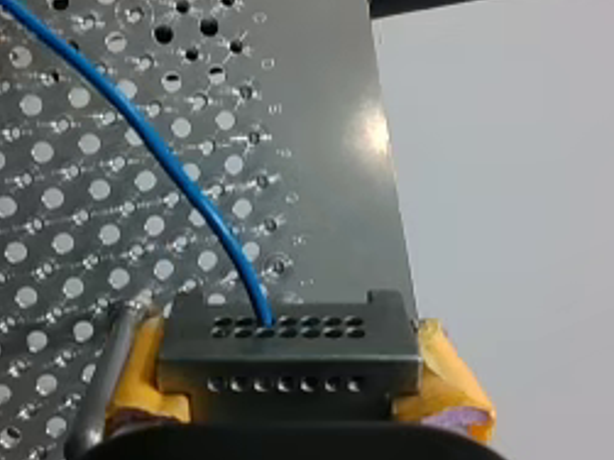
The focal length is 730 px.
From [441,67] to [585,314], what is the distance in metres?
0.145

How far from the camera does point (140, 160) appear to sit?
1.052 ft

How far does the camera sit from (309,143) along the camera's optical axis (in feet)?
1.093

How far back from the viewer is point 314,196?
1.102 ft

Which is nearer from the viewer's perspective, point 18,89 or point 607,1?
point 18,89

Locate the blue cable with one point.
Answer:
(145, 133)

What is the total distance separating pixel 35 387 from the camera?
0.321m

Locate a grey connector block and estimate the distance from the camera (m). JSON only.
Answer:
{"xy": [284, 338], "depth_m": 0.118}

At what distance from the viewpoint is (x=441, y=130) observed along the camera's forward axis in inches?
14.68

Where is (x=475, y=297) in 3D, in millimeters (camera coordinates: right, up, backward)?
(84, -34, -372)

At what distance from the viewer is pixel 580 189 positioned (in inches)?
15.24

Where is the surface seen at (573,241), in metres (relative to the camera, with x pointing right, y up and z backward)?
(0.137, -0.006, -0.386)

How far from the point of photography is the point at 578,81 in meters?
0.386

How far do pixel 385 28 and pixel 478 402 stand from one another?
28.3 centimetres

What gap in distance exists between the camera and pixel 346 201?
1.111 ft

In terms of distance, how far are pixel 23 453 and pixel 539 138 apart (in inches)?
11.47

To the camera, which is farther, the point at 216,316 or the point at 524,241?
the point at 524,241

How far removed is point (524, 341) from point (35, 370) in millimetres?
235

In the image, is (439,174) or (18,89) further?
(439,174)
